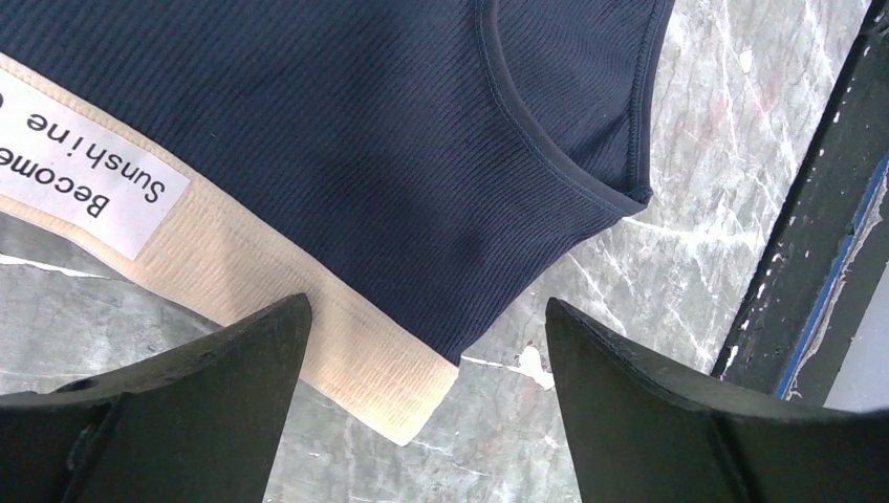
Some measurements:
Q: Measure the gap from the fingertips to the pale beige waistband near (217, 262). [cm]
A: approx. 6.7 centimetres
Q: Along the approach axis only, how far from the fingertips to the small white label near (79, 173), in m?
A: approx. 0.012 metres
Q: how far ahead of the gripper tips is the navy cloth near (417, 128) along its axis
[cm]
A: approx. 4.6 centimetres
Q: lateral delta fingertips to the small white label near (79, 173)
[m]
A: left by 0.092 metres
